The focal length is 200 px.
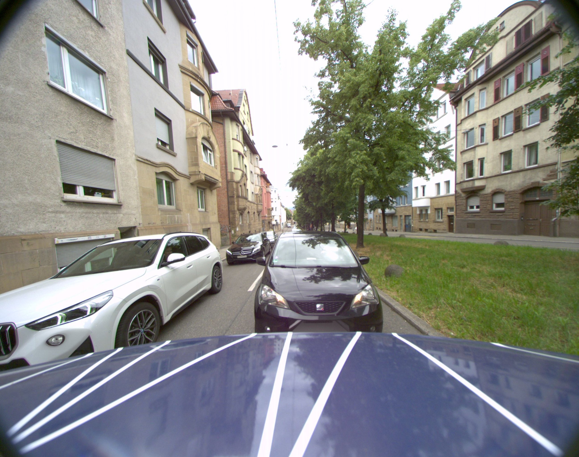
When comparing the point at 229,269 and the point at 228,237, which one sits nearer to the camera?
the point at 229,269

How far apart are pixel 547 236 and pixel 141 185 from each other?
26.6 m

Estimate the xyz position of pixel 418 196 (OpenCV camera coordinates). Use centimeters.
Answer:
(1855, -503, 2954)

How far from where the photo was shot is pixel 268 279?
9.51 ft

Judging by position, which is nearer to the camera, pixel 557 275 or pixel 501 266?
pixel 557 275

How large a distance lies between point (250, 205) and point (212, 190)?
13.6 meters

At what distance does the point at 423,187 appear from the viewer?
91.1ft

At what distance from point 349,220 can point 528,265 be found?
23.7 m

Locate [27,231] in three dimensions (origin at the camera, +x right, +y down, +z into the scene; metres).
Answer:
(-6.55, 0.03, 5.06)

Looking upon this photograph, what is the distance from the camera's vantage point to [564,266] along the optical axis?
5231 mm

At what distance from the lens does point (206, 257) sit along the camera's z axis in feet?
16.5

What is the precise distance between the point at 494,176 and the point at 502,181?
0.95 m

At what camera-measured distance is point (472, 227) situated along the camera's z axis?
69.3ft

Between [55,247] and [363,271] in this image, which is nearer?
[363,271]

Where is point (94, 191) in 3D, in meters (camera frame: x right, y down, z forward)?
(-6.64, -1.33, 6.88)

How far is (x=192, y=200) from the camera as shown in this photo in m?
13.3

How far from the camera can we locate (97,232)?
6.81 metres

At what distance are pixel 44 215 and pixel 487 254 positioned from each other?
13.9 m

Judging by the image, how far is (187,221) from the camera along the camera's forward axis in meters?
12.6

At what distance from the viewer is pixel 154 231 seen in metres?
9.48

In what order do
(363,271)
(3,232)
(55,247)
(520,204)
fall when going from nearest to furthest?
(363,271) → (3,232) → (55,247) → (520,204)

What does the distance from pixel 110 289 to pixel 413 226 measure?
36.4 meters

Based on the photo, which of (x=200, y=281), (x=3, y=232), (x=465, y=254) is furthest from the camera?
(x=465, y=254)
